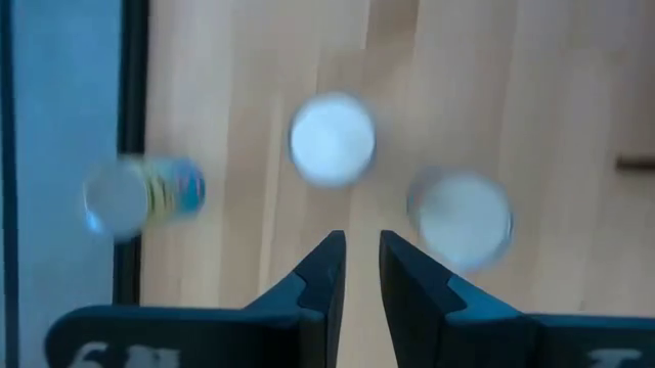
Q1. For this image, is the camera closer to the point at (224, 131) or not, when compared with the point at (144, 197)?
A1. no

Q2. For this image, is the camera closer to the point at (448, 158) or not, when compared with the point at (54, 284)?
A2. yes

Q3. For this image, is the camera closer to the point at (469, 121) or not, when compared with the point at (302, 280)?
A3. no

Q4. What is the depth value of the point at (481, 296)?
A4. It's about 2.5 inches away.

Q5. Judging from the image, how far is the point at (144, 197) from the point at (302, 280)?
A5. Estimated: 10.0 inches.

